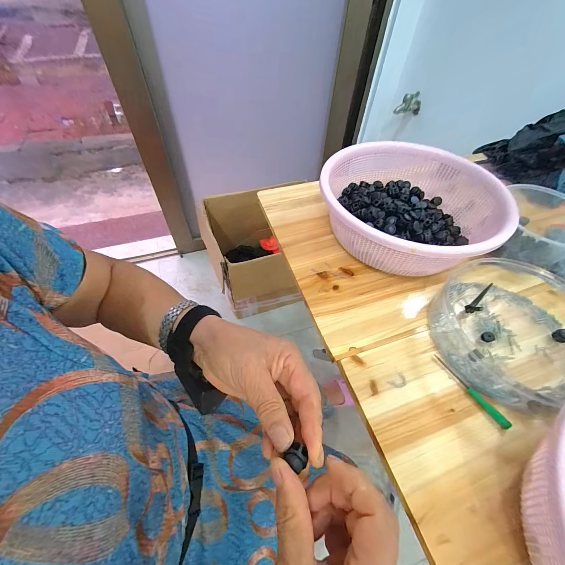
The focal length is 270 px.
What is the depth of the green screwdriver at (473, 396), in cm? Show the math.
Edge pixels: (433, 356), (509, 428)
Physical size across the view: about 12.5 cm
Size in pixels = sqrt((509 - 433)^2 + (428 - 356)^2) = 105 px
Depth = focal length * physical size / size in pixels = 270 * 12.5 / 105 = 32.1 cm
